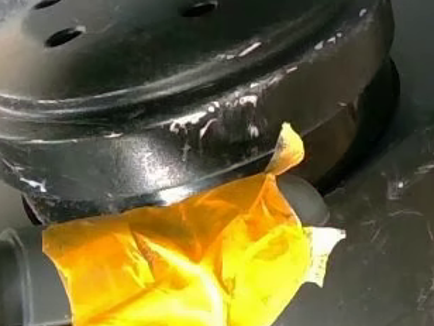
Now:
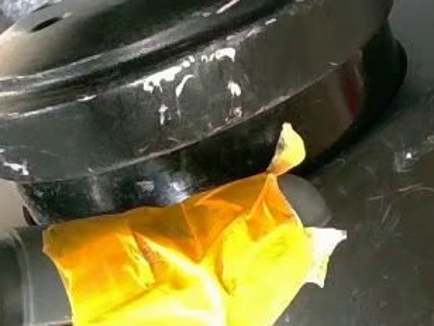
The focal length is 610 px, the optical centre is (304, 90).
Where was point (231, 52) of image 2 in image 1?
[254, 99]
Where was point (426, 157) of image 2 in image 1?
[415, 186]
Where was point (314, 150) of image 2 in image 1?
[316, 173]
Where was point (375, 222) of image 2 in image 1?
[365, 243]
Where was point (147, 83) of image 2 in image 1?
[173, 125]
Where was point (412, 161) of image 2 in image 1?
[403, 190]
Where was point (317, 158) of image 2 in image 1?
[318, 186]
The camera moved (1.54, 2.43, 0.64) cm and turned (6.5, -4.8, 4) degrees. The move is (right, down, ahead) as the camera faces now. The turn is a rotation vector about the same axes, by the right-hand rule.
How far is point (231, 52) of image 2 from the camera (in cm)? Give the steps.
Match in image 1: (254, 99)
Lens distortion: small
Corrected for the turn = (254, 99) rotated by (-6.5, 4.8, -4) degrees = (308, 170)
Parallax in y = 170 - 52 = 118 px
Pixels from centre = 170 - 90 = 80 px
Depth = (focal length * move down - pixels from centre * move ahead) / parallax = (610 * 2.43 - 80 * 0.64) / 118 = (1482.3 - 51.2) / 118 = 1431.1 / 118 = 12.1 cm
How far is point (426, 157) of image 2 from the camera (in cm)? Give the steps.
Match in image 1: (415, 186)
Lens distortion: small
Corrected for the turn = (415, 186) rotated by (-6.5, 4.8, -4) degrees = (481, 251)
Parallax in y = 251 - 157 = 94 px
Pixels from centre = 251 - 90 = 161 px
Depth = (focal length * move down - pixels from centre * move ahead) / parallax = (610 * 2.43 - 161 * 0.64) / 94 = (1482.3 - 103.04) / 94 = 1379.26 / 94 = 14.7 cm
